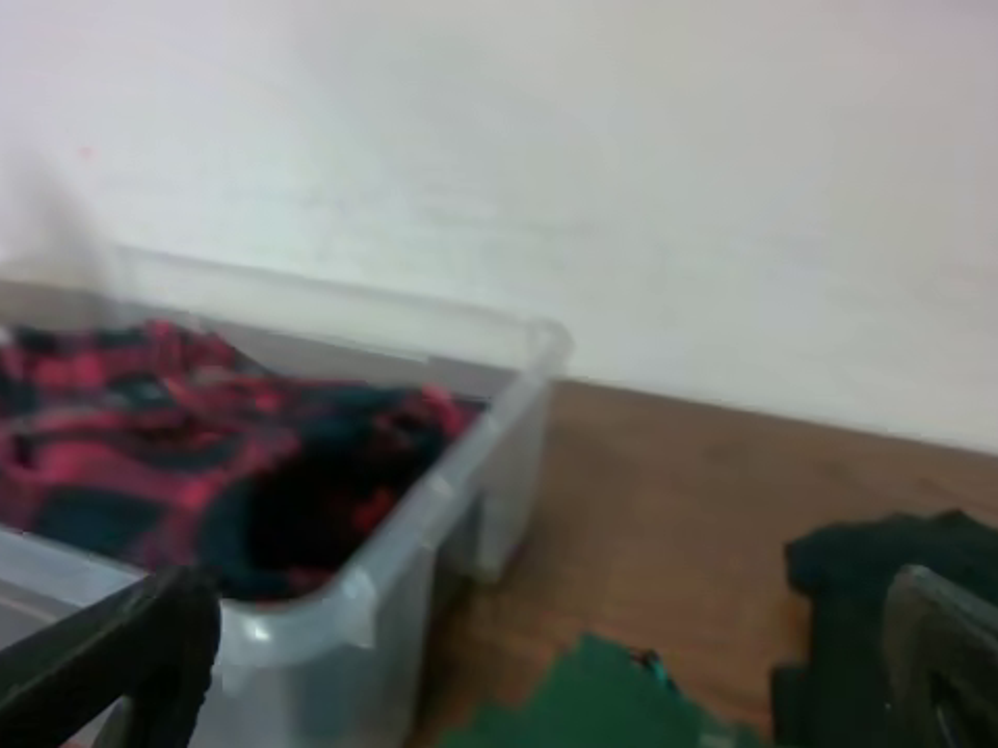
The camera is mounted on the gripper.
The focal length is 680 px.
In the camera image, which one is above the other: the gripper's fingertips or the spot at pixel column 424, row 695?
The gripper's fingertips appear above the spot at pixel column 424, row 695 in the camera image.
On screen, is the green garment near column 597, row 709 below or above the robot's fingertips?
In the photo, the green garment near column 597, row 709 is below the robot's fingertips.
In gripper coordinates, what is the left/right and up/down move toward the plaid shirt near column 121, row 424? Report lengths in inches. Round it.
The sideways and vertical offset from the gripper's axis to the plaid shirt near column 121, row 424 is 8 in to the left and 3 in down.
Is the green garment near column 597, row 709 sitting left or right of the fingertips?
My answer: right.
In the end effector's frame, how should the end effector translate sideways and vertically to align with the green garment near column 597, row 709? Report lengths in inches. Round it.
Shift 1 in to the right and 6 in down.
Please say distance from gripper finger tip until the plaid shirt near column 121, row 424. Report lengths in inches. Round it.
12 in.
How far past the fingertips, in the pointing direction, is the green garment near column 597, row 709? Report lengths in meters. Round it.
The green garment near column 597, row 709: 0.10 m.
